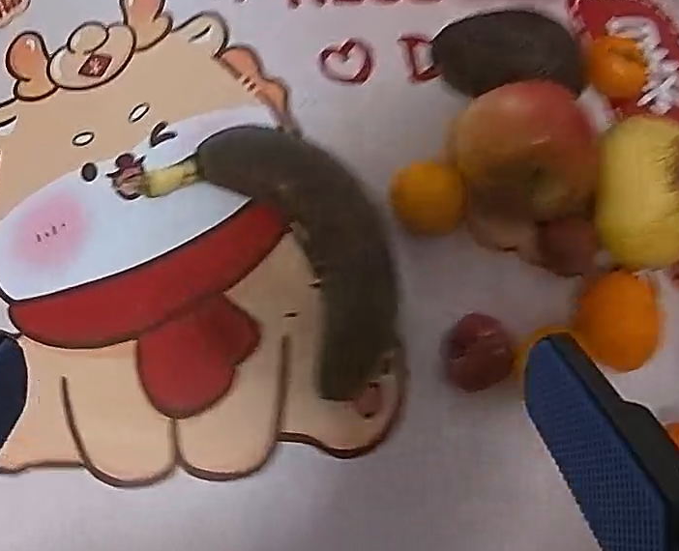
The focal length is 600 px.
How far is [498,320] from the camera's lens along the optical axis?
27.0 centimetres

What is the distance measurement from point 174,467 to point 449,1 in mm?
287

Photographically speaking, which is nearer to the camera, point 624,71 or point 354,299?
point 354,299

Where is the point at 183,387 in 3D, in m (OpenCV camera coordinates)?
(-0.066, 0.050, 0.248)

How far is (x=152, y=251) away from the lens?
0.861ft

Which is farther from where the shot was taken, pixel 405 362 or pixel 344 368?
pixel 405 362

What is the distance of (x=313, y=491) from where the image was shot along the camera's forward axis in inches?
9.54

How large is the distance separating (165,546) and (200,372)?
0.080 metres

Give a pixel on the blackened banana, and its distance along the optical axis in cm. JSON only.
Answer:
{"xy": [330, 250], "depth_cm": 24.7}

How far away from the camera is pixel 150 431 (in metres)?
0.241

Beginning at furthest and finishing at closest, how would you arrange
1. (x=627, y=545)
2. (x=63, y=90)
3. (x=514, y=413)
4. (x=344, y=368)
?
(x=63, y=90) > (x=514, y=413) > (x=344, y=368) > (x=627, y=545)

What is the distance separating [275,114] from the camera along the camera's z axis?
287 mm

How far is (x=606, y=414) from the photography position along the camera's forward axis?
0.089 metres

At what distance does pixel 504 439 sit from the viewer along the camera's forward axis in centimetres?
25.5

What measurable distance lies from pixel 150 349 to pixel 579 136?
0.675ft

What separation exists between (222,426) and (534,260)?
0.162 metres

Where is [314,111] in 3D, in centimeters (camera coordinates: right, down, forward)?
(-1.2, -8.2, 28.9)

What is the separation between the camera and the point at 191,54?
292 millimetres
